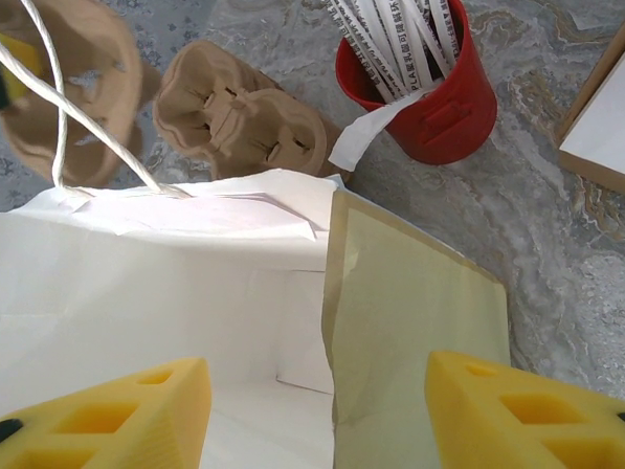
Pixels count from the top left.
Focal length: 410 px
The distance separating the flat wooden-edged box at pixel <609, 124> from the fingertips is 26.2 cm.
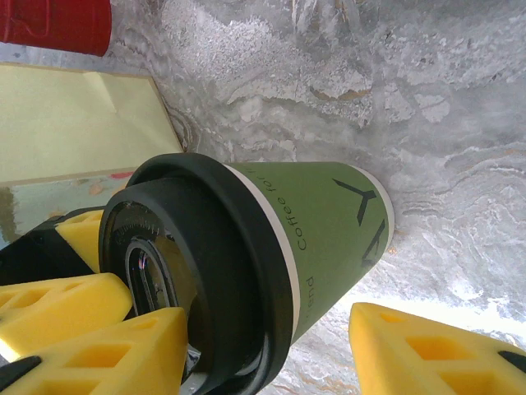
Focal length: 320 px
The distance separating the takeout coffee at pixel <329, 223> from the fingertips is 4.2 cm.
